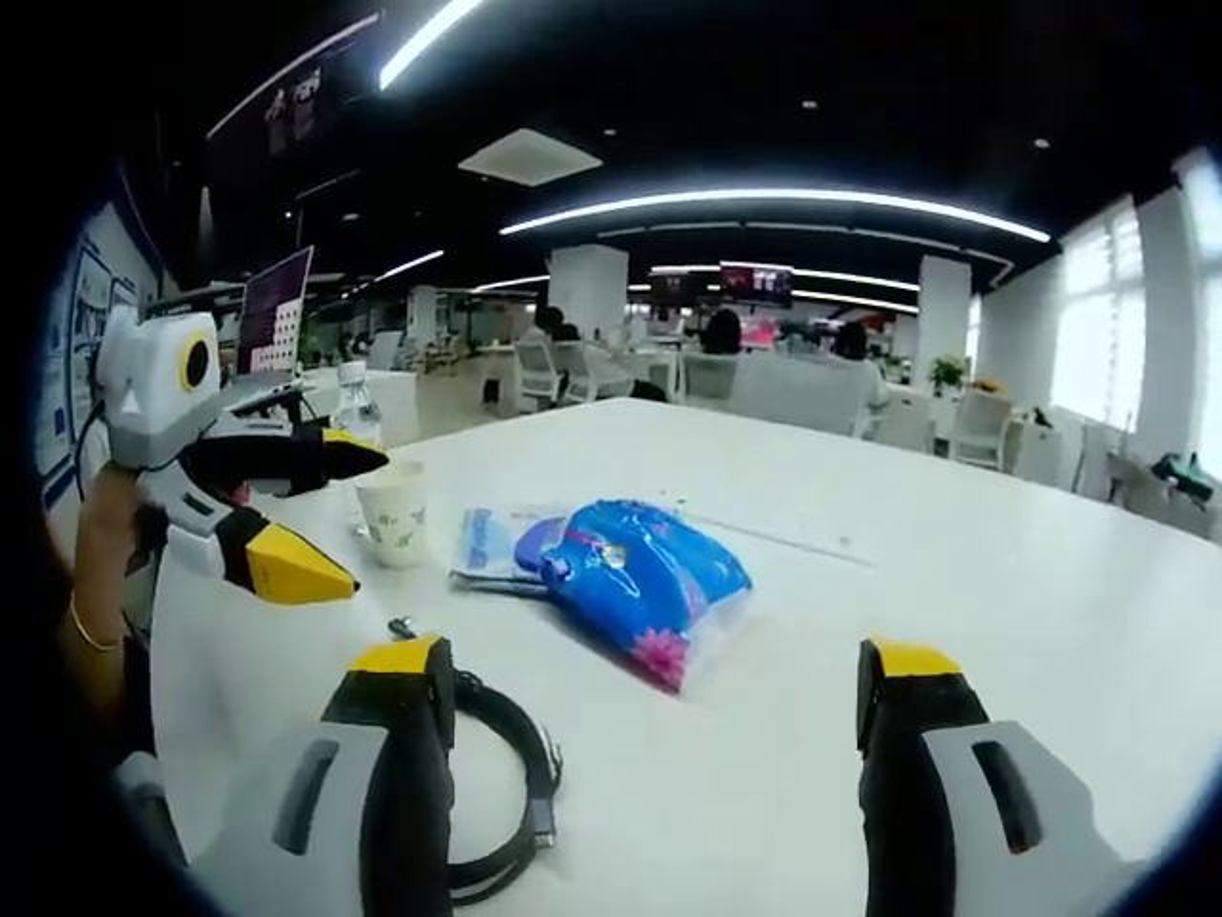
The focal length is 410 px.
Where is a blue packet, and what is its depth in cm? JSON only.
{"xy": [646, 581], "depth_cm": 24.7}
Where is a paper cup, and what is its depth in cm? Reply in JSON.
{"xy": [392, 491], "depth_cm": 28.1}
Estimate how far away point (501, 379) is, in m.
4.317
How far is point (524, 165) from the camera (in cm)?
288.4
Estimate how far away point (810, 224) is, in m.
4.450
